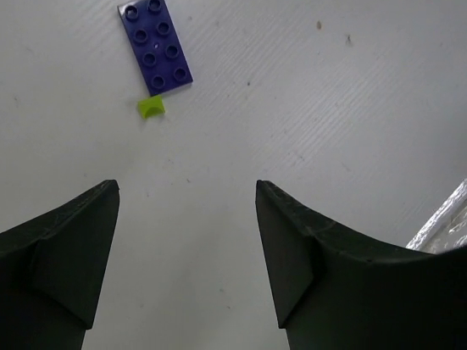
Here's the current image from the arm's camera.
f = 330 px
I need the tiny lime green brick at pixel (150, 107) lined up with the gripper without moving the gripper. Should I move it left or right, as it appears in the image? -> Right.
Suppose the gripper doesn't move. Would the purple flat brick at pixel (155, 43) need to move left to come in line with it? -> Nope.
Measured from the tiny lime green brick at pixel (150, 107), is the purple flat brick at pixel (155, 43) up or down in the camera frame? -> Up.
